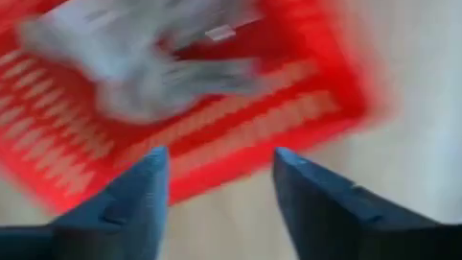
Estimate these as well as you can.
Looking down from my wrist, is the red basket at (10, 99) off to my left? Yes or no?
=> Yes
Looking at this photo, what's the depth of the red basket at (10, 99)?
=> 15.6 centimetres
